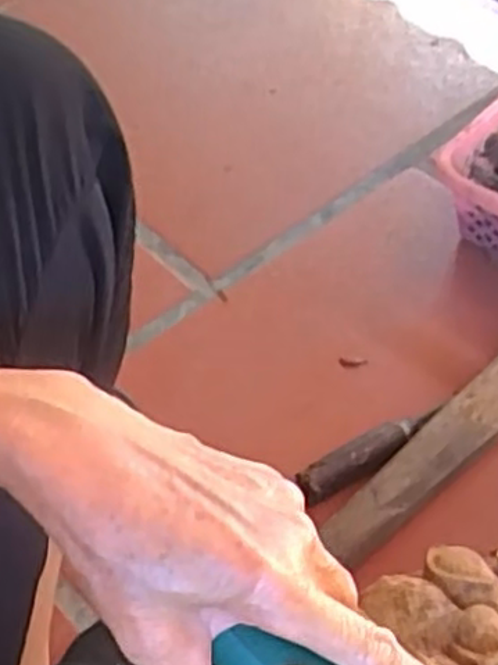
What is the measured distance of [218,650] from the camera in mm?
298

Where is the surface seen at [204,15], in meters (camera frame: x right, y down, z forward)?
(-0.047, -0.350, 1.109)

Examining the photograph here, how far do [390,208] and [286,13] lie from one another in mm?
324

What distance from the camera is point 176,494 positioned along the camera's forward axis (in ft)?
0.945

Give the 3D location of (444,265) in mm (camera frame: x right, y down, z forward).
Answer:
(179, -58, 829)

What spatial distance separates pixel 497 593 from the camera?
412 mm

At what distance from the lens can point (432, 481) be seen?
2.093 ft

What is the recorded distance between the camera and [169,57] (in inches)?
41.40

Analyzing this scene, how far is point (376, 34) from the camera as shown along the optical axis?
1041 millimetres

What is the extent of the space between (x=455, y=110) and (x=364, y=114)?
93 millimetres

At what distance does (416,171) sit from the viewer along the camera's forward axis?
900 millimetres

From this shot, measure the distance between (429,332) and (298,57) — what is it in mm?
381

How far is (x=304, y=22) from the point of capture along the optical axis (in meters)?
1.066

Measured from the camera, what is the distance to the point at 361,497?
62.6 centimetres

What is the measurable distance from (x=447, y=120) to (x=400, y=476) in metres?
0.437

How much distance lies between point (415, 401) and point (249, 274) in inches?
7.87

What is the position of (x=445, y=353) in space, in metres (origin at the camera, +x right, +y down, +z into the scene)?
(0.168, 0.019, 0.765)
